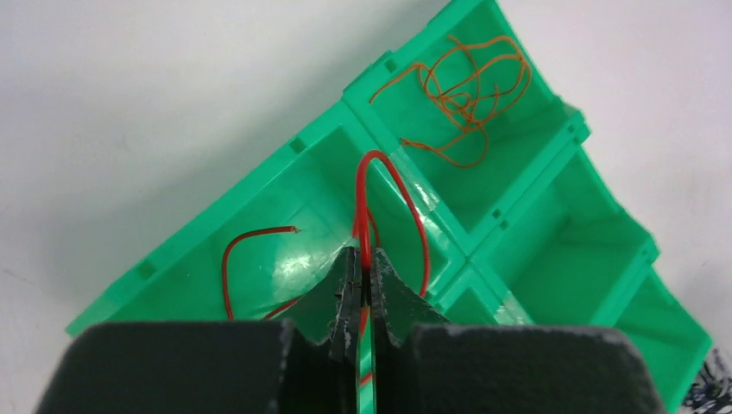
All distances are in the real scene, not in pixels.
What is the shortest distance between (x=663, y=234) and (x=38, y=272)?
0.57 metres

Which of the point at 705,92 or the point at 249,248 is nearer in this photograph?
the point at 249,248

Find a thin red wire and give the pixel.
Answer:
(406, 194)

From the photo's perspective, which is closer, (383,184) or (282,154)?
(282,154)

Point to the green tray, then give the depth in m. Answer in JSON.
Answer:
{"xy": [552, 250], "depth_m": 0.352}

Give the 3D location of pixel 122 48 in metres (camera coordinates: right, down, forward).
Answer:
(-0.155, -0.101, 0.230)

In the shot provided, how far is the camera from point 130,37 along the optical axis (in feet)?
0.76

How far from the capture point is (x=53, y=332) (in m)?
0.21

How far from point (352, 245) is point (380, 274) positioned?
172mm

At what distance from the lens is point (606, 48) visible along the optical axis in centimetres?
40.2

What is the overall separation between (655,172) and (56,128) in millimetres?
555

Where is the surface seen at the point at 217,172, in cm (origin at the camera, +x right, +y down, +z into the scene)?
(-10.1, -2.5, 24.7)

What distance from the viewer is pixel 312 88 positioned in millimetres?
273

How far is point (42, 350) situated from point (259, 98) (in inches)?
7.81

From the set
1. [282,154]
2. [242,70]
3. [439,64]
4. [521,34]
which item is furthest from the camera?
[521,34]

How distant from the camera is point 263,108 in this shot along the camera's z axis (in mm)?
260

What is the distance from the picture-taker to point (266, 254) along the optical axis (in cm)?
25.6

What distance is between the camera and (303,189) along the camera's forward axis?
26.5cm

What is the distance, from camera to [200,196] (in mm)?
243
